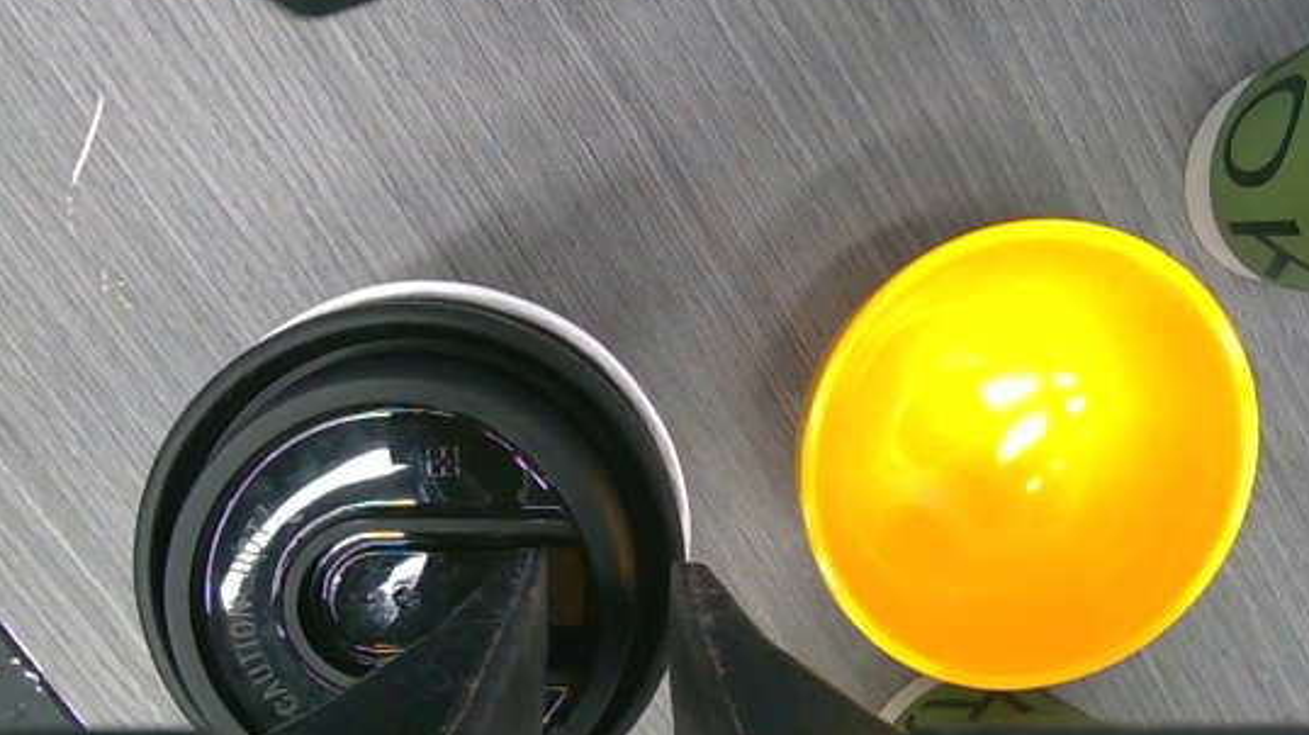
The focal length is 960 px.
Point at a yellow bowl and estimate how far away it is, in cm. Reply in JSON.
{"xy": [1032, 431], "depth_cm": 25.7}
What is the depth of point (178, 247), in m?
0.254
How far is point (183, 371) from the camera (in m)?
0.260
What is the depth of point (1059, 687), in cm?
29.8
